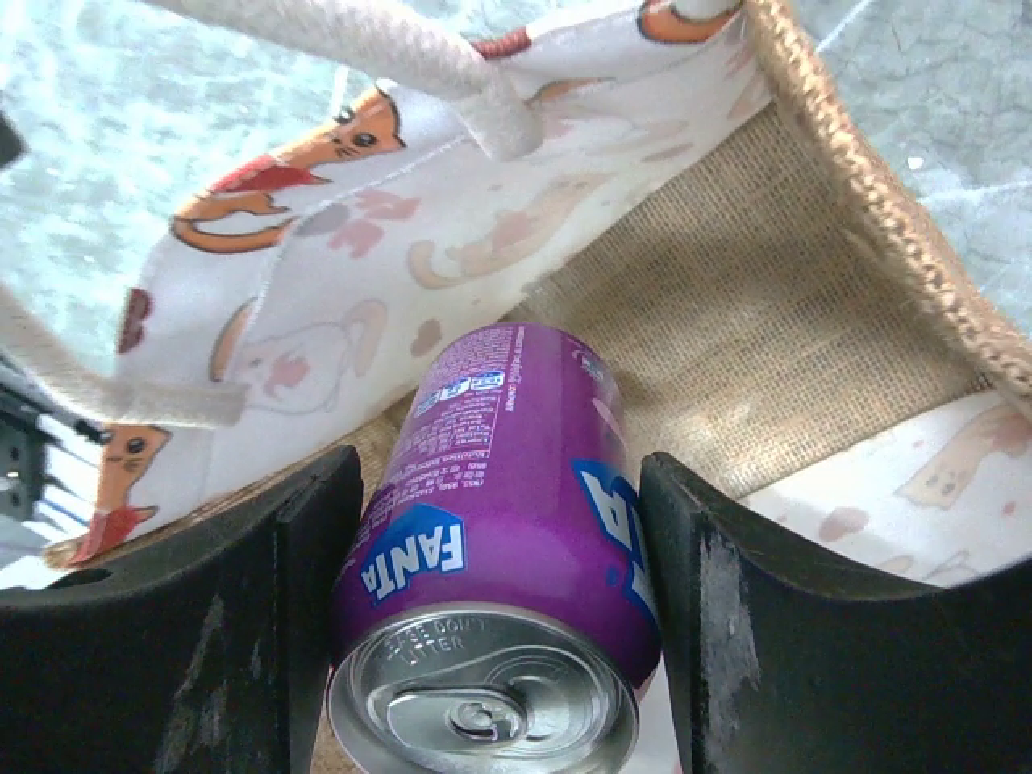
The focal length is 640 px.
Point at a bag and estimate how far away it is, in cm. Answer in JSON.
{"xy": [744, 273], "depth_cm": 22.9}
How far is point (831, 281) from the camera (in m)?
0.220
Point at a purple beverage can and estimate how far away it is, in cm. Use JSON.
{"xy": [495, 632], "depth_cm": 10.1}
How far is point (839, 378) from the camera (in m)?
0.228
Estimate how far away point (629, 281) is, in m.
0.243
